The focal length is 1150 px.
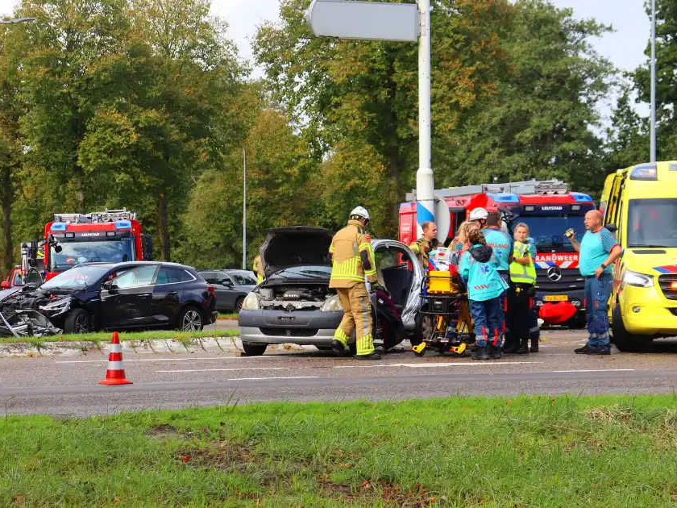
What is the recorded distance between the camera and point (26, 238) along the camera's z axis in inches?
2512

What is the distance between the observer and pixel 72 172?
154 feet

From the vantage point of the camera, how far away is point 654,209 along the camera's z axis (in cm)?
1628

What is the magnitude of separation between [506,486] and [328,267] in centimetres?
1030

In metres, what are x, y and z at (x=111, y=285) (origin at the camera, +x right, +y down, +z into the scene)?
(-4.23, 0.58, 21.39)

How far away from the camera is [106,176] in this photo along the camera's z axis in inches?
1766

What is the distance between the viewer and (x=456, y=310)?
49.4 ft

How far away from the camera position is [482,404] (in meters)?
9.05

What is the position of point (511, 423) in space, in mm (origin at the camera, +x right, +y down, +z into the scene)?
(1177, 1155, 7817)

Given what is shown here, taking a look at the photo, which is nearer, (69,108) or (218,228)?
(69,108)

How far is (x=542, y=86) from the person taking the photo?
59.3 meters

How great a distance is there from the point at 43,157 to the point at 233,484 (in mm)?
42386

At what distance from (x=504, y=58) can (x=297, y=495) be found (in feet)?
124

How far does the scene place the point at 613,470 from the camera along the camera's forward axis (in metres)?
6.52

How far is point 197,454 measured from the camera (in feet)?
23.1

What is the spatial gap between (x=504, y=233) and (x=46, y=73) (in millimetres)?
33119

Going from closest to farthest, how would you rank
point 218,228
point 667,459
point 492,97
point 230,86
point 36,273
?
1. point 667,459
2. point 36,273
3. point 492,97
4. point 230,86
5. point 218,228

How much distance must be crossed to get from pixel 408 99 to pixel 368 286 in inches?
952

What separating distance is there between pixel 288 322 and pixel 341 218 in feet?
133

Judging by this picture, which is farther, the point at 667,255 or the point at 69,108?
the point at 69,108

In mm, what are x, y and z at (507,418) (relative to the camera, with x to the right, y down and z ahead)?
(1178, 1144, 8009)

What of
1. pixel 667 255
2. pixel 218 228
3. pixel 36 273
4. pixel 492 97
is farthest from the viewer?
pixel 218 228

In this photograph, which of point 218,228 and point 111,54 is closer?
point 111,54
